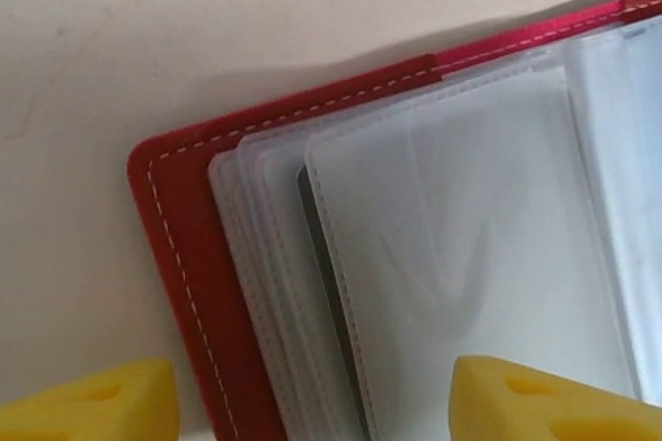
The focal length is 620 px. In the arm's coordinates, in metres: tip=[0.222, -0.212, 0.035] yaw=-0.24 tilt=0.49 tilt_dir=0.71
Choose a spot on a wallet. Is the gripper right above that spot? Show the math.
Wallet: pixel (565, 196)
Going straight down, the gripper lands at: (285, 349)
Error right in the image ~ 0.059 m
Error up in the image ~ 0.025 m
Image right, in the arm's axes = (cos(yaw), sin(yaw)) = (cos(-0.24), sin(-0.24)) = (0.971, -0.238)
Image up, in the arm's axes = (-sin(yaw), cos(yaw)) = (0.238, 0.971)
Move = error right * image right + error up * image up = 0.059 * (0.971, -0.238) + 0.025 * (0.238, 0.971) = (0.063, 0.010) m
Target = tip + move = (0.222, -0.212) + (0.063, 0.010) = (0.285, -0.202) m
Distance to move = sqrt(0.063**2 + 0.010**2) = 0.064 m
Lined up (within 0.02 m)? 0.064 >= 0.02, so no
